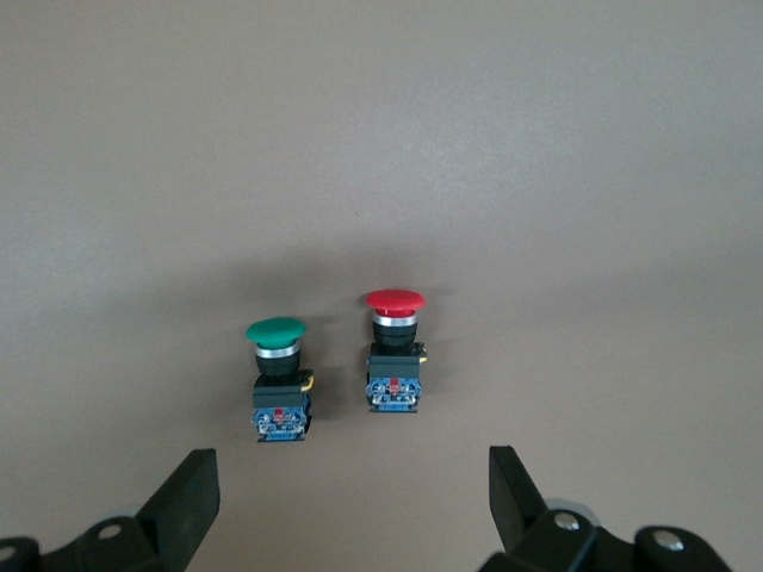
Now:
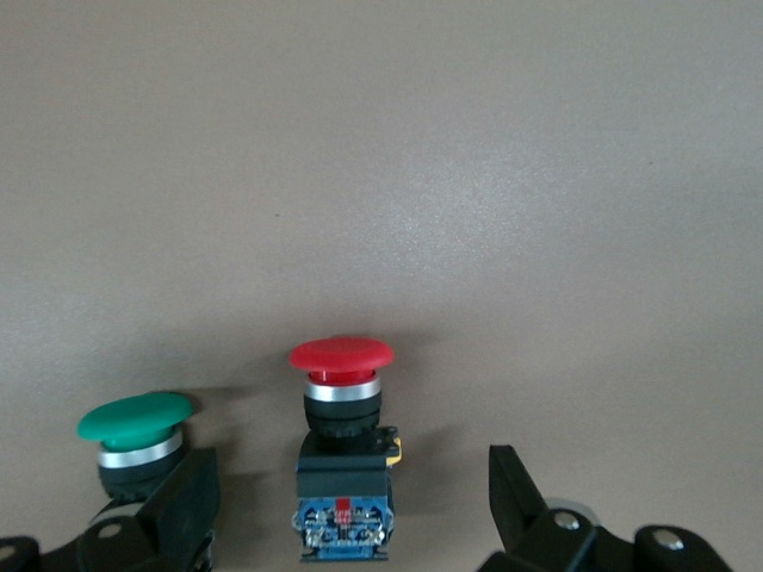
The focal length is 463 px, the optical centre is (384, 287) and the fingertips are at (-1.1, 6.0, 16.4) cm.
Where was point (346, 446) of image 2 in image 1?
[396, 350]
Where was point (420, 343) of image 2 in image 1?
[440, 294]
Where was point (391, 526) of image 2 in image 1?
[420, 394]
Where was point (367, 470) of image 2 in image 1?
[408, 364]
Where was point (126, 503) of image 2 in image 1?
[271, 377]
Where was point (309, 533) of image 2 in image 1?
[374, 397]
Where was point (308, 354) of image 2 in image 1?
[376, 299]
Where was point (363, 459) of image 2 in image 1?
[405, 358]
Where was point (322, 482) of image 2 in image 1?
[382, 369]
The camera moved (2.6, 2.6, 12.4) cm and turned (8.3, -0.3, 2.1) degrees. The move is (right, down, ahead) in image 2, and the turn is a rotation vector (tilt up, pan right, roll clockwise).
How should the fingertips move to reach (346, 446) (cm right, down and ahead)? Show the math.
Same point in image 1: (396, 350)
Lens distortion: small
Corrected for the turn = (396, 350) rotated by (-8.3, 0.3, -2.1) degrees = (402, 420)
Parallax in x = 402 - 346 = 56 px
Pixels from centre = 402 - 384 = 18 px
Depth = (focal length * move right - pixels from centre * move ahead) / parallax = (463 * 2.6 - 18 * 12.4) / 56 = (1203.8 - 223.2) / 56 = 980.6 / 56 = 17.5 cm
Right of the camera = (x - centre x) * depth / focal length = (346 - 384) * 17.5 / 463 = -1.4 cm
Down from the camera = (y - centre y) * depth / focal length = (446 - 287) * 17.5 / 463 = 6.0 cm
From the fingertips = (right, down, depth) - fingertips = (-1.4, 6.0, 17.5) - (-1.1, 6.0, 16.4) = (-0.3, 0.0, 1.1) cm
Would closing now pinch that exact spot? maybe
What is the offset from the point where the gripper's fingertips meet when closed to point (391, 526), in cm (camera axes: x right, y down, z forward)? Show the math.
Same point in image 1: (420, 394)
Lens distortion: small
Corrected for the turn = (420, 394) rotated by (-8.3, 0.3, -2.1) degrees = (429, 466)
Parallax in y = 466 - 526 = -60 px
Pixels from centre = 466 - 287 = 179 px
Depth = (focal length * move down - pixels from centre * move ahead) / parallax = (463 * 2.6 - 179 * 12.4) / (-60) = (1203.8 - 2219.6) / (-60) = -1015.8 / (-60) = 16.9 cm
Right of the camera = (x - centre x) * depth / focal length = (391 - 384) * 16.9 / 463 = 0.3 cm
Down from the camera = (y - centre y) * depth / focal length = (526 - 287) * 16.9 / 463 = 8.7 cm
From the fingertips = (right, down, depth) - fingertips = (0.3, 8.7, 16.9) - (-1.1, 6.0, 16.4) = (1.4, 2.7, 0.5) cm
Would closing now pinch that exact spot? no
